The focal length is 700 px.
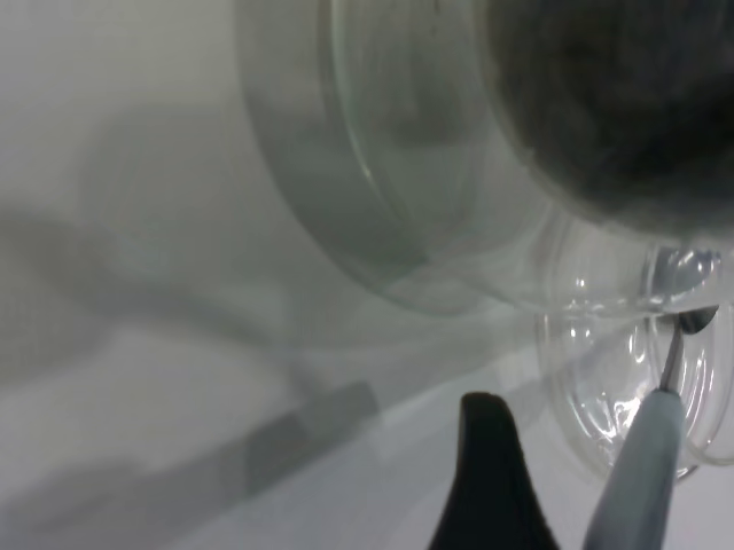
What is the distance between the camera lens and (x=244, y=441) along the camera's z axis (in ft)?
0.43

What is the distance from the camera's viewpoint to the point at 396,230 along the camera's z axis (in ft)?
0.51

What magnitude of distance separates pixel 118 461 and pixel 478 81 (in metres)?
0.12

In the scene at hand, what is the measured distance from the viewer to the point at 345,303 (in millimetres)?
146

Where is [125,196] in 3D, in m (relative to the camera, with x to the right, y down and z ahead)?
(-0.042, -0.015, 0.119)

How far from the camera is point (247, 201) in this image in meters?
0.13

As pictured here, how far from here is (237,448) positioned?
0.13m

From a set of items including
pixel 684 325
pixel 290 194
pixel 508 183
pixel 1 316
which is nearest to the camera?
pixel 1 316

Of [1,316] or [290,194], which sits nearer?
[1,316]

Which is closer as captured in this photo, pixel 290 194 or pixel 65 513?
pixel 65 513

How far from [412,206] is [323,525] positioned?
0.07m

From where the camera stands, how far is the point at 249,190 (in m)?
0.13

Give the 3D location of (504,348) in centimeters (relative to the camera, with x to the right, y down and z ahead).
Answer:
(3.2, 1.7, 17.7)

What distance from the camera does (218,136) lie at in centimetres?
13.0

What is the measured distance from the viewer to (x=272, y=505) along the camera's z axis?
0.13 metres

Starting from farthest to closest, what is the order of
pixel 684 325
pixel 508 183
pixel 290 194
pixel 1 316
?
pixel 684 325, pixel 508 183, pixel 290 194, pixel 1 316

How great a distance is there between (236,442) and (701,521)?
176 millimetres

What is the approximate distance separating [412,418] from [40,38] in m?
0.10

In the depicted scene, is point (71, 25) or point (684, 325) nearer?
point (71, 25)

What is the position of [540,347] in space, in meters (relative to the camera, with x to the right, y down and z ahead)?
(0.044, 0.017, 0.185)

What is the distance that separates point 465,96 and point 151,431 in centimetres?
10.6

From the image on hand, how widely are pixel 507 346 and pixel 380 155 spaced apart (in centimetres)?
6.0

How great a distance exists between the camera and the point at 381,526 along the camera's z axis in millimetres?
150
